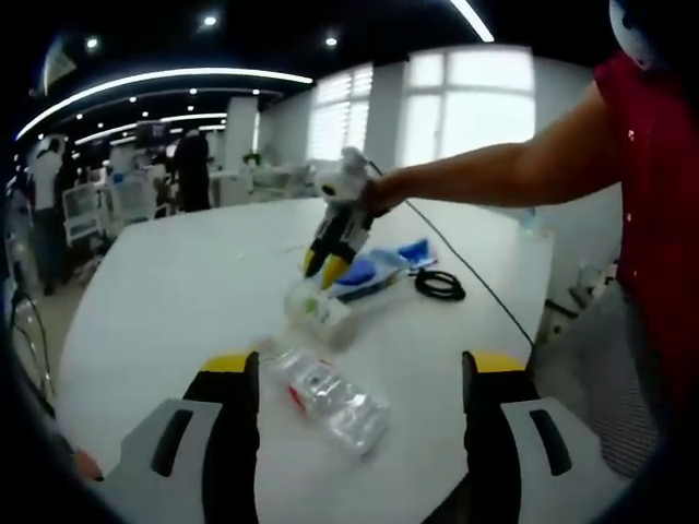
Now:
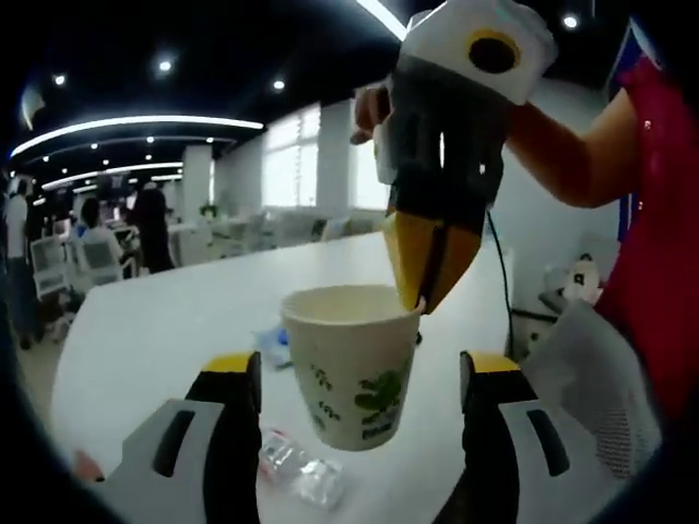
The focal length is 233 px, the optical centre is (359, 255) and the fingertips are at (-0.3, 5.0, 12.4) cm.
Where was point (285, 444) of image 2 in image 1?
[331, 375]
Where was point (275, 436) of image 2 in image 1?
[321, 365]
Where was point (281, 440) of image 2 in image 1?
[327, 370]
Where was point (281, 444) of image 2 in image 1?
[327, 375]
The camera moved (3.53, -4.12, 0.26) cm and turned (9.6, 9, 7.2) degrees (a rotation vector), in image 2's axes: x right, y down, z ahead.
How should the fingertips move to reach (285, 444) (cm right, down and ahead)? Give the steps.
In image 1: (331, 375)
Lens distortion: too large to triangulate
Depth by eye ≈ 16.0 cm
Right of the camera ≈ -7.1 cm
Down from the camera ≈ 18.4 cm
Offset = (right, down, depth) - fingertips = (-7.1, 18.4, 16.0) - (-0.3, 5.0, 12.4) = (-6.8, 13.4, 3.6) cm
Would the fingertips close on that exact spot? no
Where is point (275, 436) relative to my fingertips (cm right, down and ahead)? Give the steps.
In image 1: (321, 365)
Lens distortion: too large to triangulate
Depth by eye ≈ 16.8 cm
Right of the camera ≈ -8.3 cm
Down from the camera ≈ 18.1 cm
Offset = (right, down, depth) - fingertips = (-8.3, 18.1, 16.8) - (-0.3, 5.0, 12.4) = (-8.0, 13.1, 4.4) cm
Would the fingertips close on that exact spot? no
